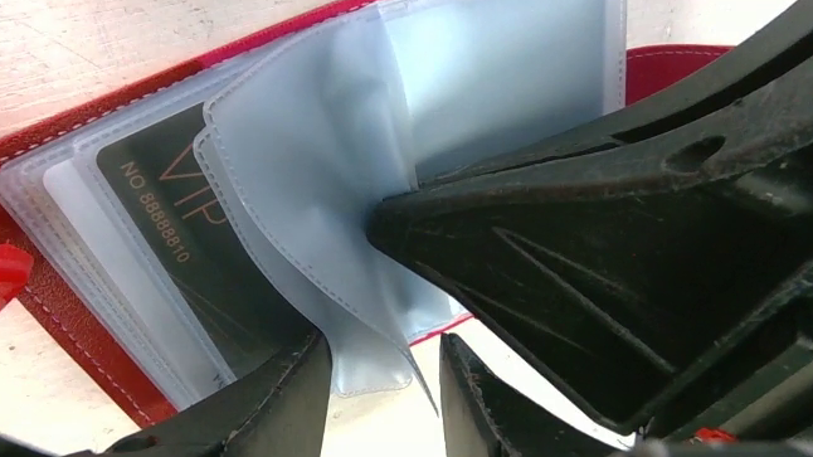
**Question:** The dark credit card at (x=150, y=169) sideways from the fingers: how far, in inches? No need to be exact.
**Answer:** left: 2 inches

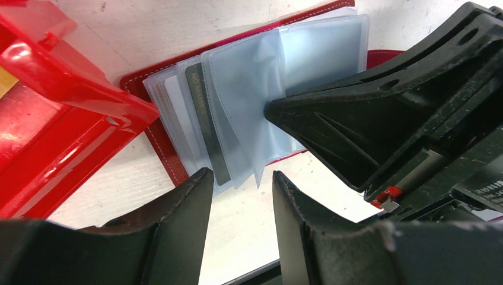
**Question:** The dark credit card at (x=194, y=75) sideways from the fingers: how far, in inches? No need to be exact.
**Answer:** left: 1 inch

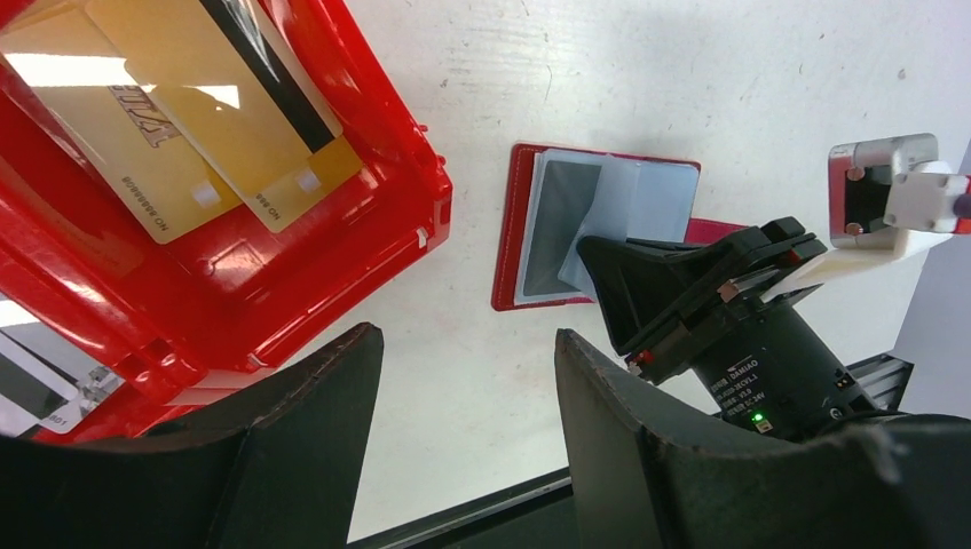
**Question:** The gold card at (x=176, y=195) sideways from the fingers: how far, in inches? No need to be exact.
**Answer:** left: 5 inches

